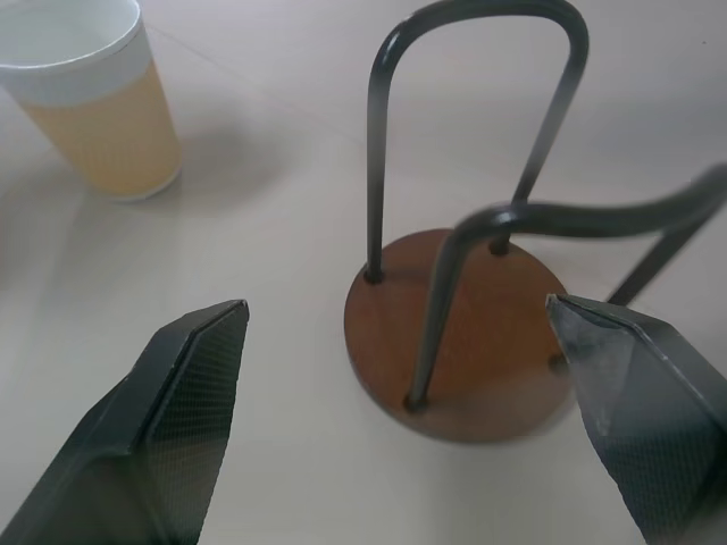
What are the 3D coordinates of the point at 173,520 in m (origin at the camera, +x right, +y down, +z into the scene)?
(-0.026, 0.036, 0.063)

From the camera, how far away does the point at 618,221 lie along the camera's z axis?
0.08 m

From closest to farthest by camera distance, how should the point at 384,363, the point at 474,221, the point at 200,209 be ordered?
the point at 474,221 < the point at 384,363 < the point at 200,209

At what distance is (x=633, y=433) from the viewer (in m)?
0.07

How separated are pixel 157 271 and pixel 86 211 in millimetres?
65

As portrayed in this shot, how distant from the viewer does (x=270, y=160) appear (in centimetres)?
27.5

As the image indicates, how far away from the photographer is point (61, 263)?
23.1 cm

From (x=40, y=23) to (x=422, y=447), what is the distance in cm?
26.3

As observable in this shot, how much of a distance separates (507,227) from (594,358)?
30mm

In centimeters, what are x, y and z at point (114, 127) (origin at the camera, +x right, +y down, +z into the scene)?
(-11.9, -7.1, 21.7)

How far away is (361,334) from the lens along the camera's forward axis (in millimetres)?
200

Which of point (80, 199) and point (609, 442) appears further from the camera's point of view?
point (80, 199)

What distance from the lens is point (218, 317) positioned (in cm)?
8.5

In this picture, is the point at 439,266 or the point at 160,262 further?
the point at 160,262

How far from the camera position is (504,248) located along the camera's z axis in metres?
0.22

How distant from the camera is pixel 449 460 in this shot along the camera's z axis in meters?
0.17

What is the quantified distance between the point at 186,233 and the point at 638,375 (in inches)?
8.78

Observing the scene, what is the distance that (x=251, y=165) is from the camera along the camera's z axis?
27.3cm

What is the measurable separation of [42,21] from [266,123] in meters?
0.12

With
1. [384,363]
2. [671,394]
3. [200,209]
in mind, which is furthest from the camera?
[200,209]

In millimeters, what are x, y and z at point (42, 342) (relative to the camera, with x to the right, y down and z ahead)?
(-145, 32, 204)

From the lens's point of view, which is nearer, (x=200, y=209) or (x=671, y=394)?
(x=671, y=394)

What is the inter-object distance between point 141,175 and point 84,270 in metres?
0.06
